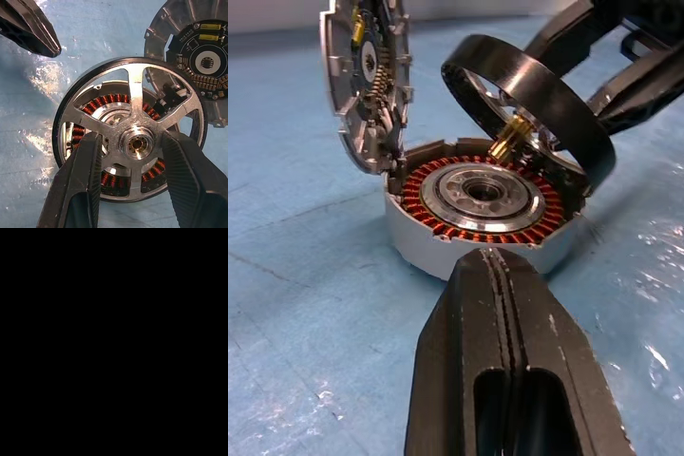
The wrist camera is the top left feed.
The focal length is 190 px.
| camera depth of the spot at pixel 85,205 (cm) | 6.0 |
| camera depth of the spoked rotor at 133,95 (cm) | 8.8 |
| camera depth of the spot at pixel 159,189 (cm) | 10.9 |
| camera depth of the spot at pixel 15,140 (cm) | 15.2 |
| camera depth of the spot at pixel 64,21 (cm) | 23.1 |
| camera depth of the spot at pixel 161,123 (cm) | 9.4 |
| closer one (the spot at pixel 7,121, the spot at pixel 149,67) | spot at pixel 149,67 |
